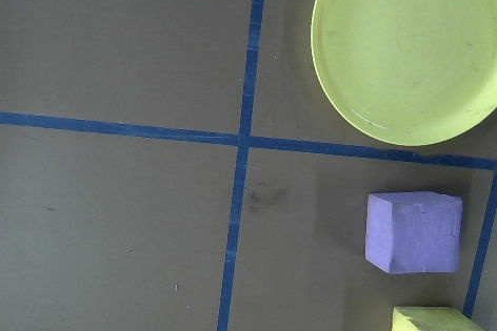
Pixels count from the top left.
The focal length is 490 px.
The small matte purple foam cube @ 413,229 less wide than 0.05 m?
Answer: no
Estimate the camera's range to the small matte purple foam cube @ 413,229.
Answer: around 15.6 in
